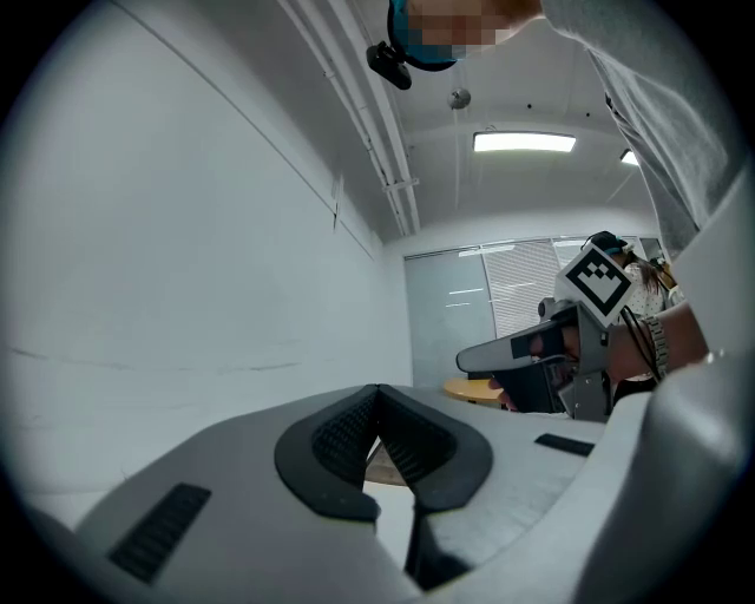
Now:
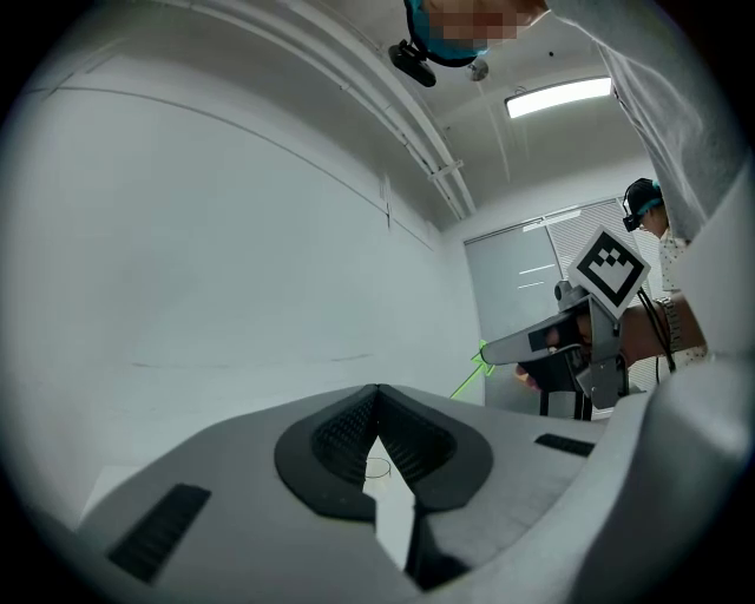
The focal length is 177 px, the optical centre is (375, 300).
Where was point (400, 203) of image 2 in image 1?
[350, 207]
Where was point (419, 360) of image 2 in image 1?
[349, 371]
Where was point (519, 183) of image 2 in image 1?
[464, 212]
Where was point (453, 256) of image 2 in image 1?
[392, 269]
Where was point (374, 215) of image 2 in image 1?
[324, 214]
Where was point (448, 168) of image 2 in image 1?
[404, 183]
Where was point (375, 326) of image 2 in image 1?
[304, 332]
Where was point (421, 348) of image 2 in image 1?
[352, 358]
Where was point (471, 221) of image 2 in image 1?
[413, 238]
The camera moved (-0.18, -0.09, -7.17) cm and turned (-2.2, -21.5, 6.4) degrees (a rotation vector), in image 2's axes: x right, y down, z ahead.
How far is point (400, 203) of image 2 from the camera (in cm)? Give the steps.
In image 1: (350, 207)
Lens distortion: small
Without the rotation = (350, 207) rotated by (2.2, 21.5, -6.4) degrees = (406, 197)
Disparity in x = 406 - 400 = 6 px, too small to triangulate
Depth ≈ 161.0 cm
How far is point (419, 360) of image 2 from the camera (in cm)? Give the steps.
In image 1: (349, 371)
Lens distortion: small
Without the rotation = (349, 371) rotated by (2.2, 21.5, -6.4) degrees = (424, 363)
Disparity in x = 424 - 419 = 5 px, too small to triangulate
Depth ≈ 132.5 cm
